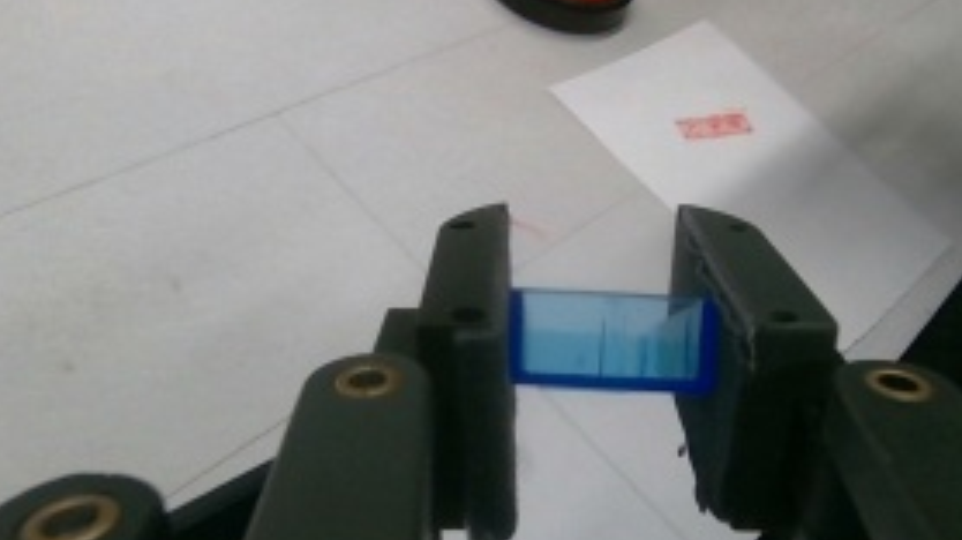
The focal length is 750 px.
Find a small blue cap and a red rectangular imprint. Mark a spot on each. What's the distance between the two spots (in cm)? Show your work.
Small blue cap: at (614, 340), depth ≈ 9.7 cm
Red rectangular imprint: at (711, 126), depth ≈ 30.8 cm
Gap in the image plane ≈ 10.8 cm
Depth gap = 30.8 − 9.7 = 21.1 cm
Distance = √(gap in the image plane² + depth gap²) = √(10.8² + 21.1²) = 23.7 cm
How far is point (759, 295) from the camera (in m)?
0.092
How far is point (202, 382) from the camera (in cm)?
18.9
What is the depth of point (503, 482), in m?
0.090
